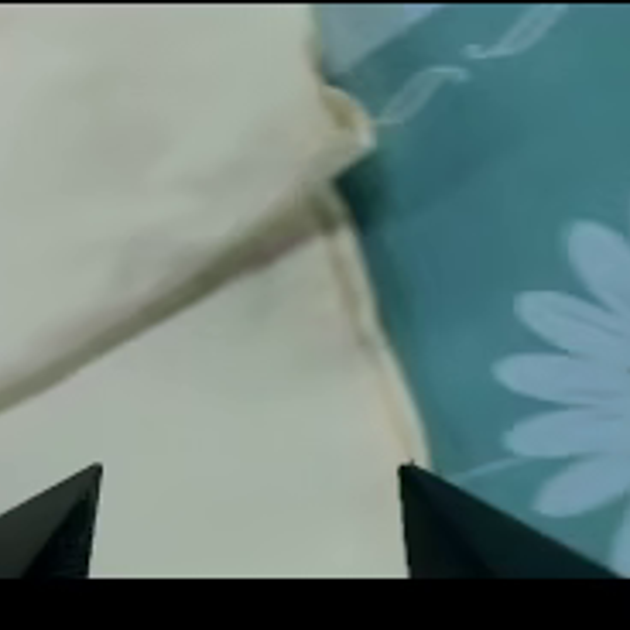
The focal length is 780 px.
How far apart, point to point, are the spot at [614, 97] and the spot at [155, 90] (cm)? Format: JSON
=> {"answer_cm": 14.7}
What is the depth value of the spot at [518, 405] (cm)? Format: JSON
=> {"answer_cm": 23.1}
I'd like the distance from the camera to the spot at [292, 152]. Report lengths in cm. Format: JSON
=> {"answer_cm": 25.2}
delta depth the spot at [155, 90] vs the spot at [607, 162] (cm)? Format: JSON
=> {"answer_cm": 6.0}
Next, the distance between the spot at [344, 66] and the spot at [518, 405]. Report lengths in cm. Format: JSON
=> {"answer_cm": 11.3}
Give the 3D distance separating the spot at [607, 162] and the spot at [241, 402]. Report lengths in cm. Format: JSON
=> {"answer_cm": 13.8}
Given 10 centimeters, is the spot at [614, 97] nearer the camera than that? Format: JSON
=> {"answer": false}
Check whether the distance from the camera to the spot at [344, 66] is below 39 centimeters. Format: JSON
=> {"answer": true}
